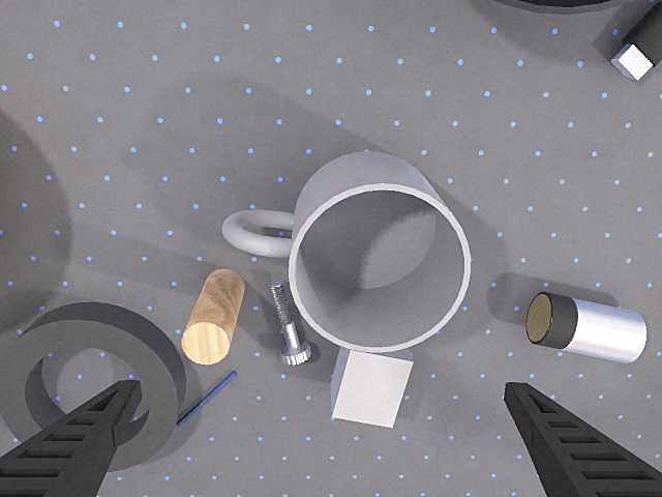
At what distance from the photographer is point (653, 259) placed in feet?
1.211

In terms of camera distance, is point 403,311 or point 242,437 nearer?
point 403,311

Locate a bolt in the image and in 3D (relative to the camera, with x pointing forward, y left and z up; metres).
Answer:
[293, 345], at (0.368, 0.024, -0.060)

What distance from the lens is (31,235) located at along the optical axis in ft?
1.158

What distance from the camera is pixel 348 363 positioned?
348mm

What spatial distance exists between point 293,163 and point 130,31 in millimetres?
111

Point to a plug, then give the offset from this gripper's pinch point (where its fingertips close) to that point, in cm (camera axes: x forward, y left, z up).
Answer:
[641,46], offset (15.5, -16.6, 14.4)

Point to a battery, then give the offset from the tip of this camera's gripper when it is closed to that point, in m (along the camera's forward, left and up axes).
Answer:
[585,327], offset (0.194, -0.153, -0.010)

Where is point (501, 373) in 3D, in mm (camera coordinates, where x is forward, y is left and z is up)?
(395, -114, -84)

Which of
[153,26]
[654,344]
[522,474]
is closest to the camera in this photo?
[153,26]

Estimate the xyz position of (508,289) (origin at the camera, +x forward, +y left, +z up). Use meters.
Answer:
(0.374, -0.113, -0.026)

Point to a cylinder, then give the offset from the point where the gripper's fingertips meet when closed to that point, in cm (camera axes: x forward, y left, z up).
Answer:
[213,318], offset (14.7, 5.8, 0.1)

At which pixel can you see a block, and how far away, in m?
(369, 385), 0.354 m

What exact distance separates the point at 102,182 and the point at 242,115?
9.1 centimetres

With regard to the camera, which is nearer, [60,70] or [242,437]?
[60,70]

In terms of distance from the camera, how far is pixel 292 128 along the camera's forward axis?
335 mm

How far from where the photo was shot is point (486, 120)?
336 millimetres

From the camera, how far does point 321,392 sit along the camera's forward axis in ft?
1.302

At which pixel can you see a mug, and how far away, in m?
(366, 253), 0.358 m

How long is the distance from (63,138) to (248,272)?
0.428 ft

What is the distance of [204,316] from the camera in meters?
0.303

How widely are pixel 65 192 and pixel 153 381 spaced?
0.125 meters

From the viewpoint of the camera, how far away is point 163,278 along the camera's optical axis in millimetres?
365
